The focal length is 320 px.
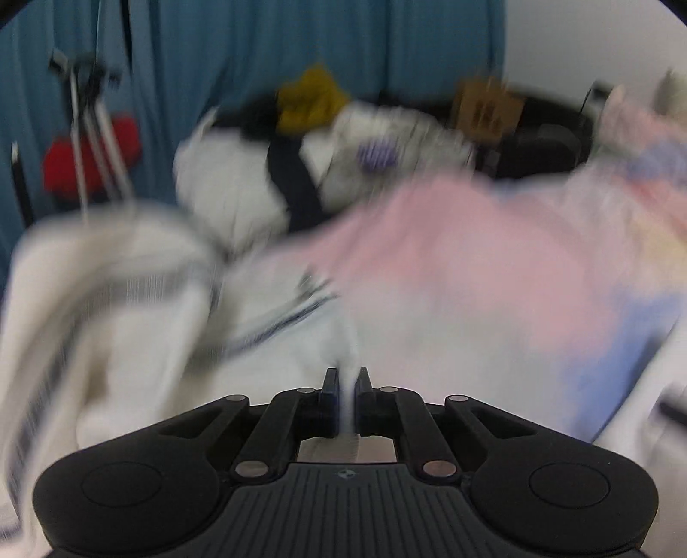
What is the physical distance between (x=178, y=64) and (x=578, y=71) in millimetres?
1658

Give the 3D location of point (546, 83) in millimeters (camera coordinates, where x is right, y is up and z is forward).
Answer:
(948, 1003, 1052)

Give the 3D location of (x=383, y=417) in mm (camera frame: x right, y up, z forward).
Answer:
(11, -40, 96)

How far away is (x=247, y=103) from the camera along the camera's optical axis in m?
0.92

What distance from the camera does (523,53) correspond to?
3.485 feet

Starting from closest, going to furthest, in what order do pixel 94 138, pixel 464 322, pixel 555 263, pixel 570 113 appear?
1. pixel 464 322
2. pixel 555 263
3. pixel 94 138
4. pixel 570 113

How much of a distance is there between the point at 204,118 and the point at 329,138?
1.929 feet

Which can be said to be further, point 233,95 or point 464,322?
point 233,95

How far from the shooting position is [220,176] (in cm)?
76.7

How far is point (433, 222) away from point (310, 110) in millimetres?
648

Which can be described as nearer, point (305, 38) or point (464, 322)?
point (464, 322)

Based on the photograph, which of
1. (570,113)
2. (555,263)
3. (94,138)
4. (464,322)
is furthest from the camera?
(570,113)

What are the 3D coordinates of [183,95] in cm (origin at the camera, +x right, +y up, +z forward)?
(-62.0, 75.0, 91.9)

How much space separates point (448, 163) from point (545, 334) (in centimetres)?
73.4

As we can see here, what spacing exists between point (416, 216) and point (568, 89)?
4.508 ft

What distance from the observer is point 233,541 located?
0.04 metres

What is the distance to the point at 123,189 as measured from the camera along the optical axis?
2.730 ft

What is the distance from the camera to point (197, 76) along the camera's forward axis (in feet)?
2.94

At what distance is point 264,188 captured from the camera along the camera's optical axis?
0.75m

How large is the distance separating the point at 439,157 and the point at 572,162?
1.479 ft

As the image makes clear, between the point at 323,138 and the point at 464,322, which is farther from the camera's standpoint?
the point at 323,138

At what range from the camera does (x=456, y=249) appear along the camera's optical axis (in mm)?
340

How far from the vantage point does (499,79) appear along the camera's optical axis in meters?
1.26
